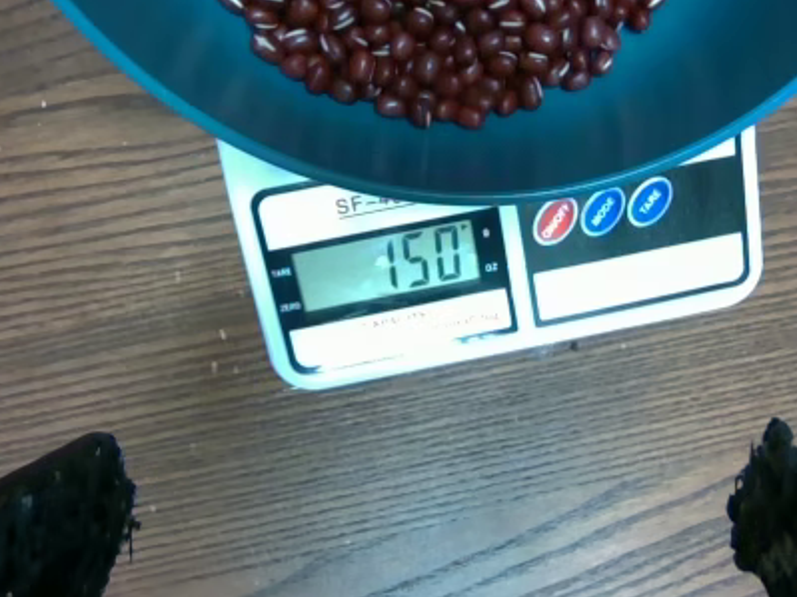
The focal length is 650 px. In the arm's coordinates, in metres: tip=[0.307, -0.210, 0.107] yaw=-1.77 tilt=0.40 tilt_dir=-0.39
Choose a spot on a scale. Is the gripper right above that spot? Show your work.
Scale: at (402, 288)
Going straight down, the gripper lands at: (418, 334)
Gap right in the picture: about -0.005 m
Gap up in the picture: about 0.014 m
Picture right, in the arm's axes = (cos(yaw), sin(yaw)) = (cos(-1.77), sin(-1.77)) = (-0.198, -0.980)
Picture up, in the arm's axes = (-sin(yaw), cos(yaw)) = (0.980, -0.198)
Move = gap right * picture right + gap up * picture up = -0.005 * (-0.198, -0.980) + 0.014 * (0.980, -0.198) = (0.015, 0.002) m
New position = tip + move = (0.307, -0.210) + (0.015, 0.002) = (0.322, -0.208) m
Distance to move = sqrt(0.015^2 + 0.002^2) = 0.015 m
Lined up (within 0.02 m)? 0.015 < 0.02, so yes
